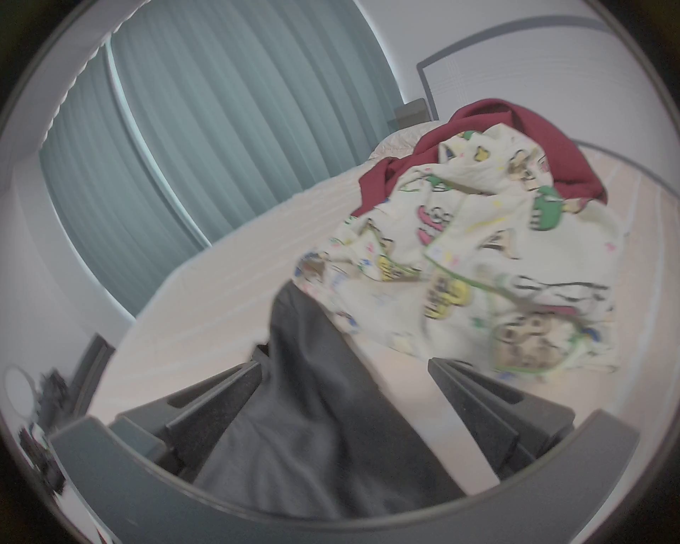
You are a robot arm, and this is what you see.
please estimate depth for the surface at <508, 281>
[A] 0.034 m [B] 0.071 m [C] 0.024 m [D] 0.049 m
[B] 0.071 m
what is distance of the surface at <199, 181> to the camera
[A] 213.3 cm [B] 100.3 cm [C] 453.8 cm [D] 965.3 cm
[B] 100.3 cm
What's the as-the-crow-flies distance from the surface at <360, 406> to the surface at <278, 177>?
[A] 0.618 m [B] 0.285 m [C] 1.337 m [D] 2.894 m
[C] 1.337 m
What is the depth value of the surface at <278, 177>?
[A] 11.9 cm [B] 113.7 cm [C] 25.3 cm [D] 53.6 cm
[B] 113.7 cm
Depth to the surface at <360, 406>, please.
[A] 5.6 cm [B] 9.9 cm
[B] 9.9 cm
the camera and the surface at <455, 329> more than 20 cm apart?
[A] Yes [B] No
[B] No
